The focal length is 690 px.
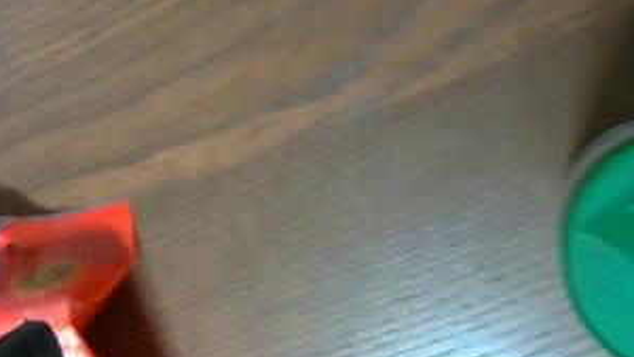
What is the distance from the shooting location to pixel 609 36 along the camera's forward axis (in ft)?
0.791

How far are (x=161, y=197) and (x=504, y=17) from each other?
170 mm

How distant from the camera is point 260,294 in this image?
307 millimetres

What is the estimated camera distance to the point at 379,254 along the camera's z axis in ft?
0.935

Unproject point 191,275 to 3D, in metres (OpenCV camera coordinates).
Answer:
(-0.055, 0.042, 0.319)

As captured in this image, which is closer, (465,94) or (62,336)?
(465,94)

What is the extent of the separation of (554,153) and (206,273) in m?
0.160

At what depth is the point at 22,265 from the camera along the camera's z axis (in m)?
0.322

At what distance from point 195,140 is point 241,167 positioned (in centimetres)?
2.5

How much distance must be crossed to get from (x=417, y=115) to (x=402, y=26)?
0.036 m

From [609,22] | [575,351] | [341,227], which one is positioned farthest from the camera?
[341,227]

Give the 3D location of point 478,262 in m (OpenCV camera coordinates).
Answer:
(0.065, 0.033, 0.270)

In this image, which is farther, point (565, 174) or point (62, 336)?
point (62, 336)

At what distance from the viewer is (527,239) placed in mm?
262

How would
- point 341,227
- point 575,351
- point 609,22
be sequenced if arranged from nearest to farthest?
point 609,22, point 575,351, point 341,227

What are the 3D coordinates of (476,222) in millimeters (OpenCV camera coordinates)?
(64, 17, 268)

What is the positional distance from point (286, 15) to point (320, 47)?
0.020 meters

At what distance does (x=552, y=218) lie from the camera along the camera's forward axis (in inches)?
10.14

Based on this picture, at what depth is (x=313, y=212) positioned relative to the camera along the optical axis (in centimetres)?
29.3

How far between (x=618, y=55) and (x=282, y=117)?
0.138m

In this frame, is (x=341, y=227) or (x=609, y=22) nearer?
(x=609, y=22)

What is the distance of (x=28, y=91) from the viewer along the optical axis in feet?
1.115

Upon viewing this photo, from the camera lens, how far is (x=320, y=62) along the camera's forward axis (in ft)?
0.932
